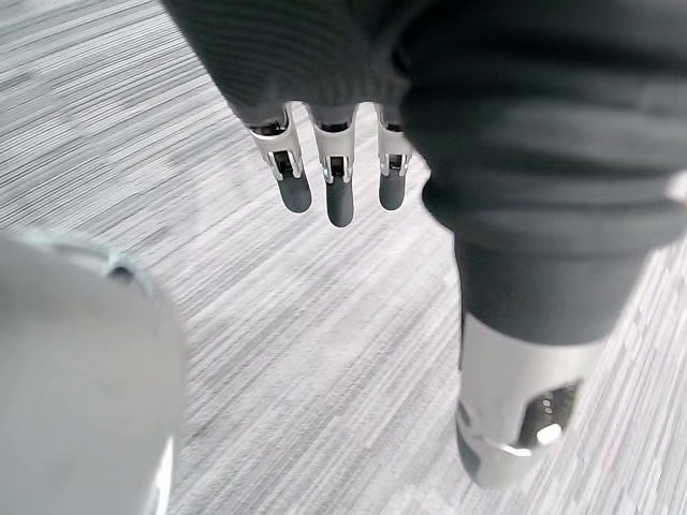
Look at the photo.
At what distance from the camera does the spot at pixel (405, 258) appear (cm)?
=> approx. 66.4 cm
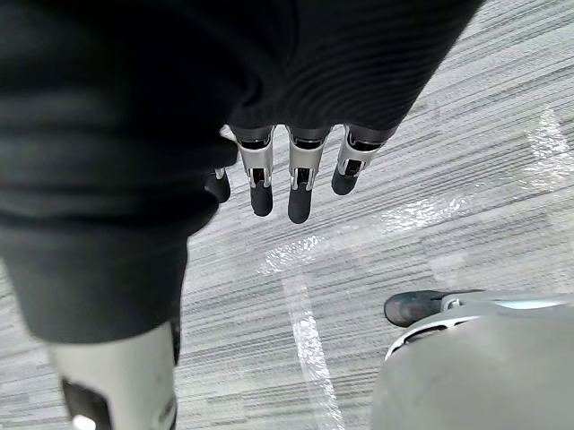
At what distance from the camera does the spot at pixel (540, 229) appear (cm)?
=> approx. 44.2 cm
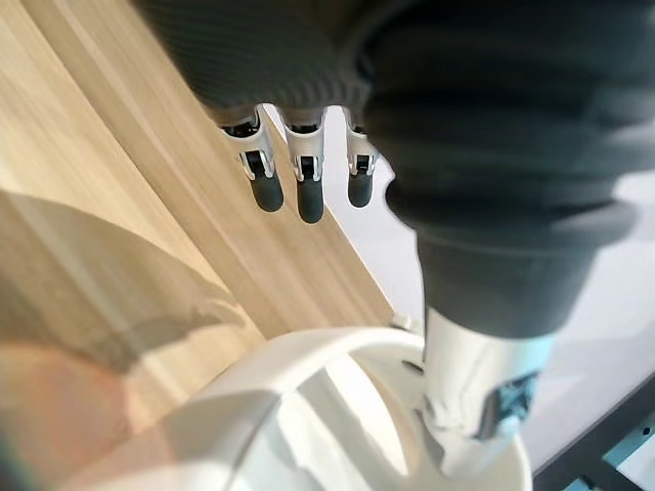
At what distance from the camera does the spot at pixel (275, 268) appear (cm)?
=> approx. 13.6 cm
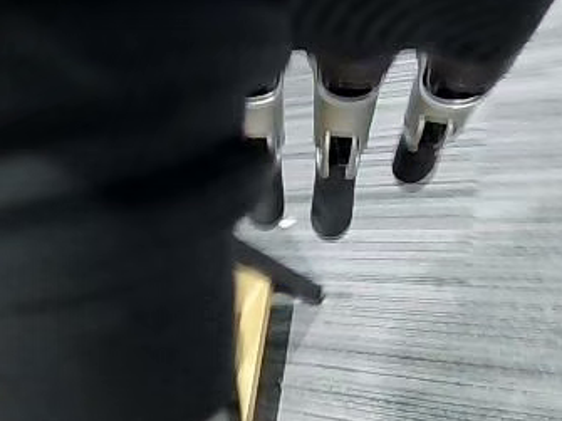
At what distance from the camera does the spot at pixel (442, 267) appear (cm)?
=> approx. 56.8 cm
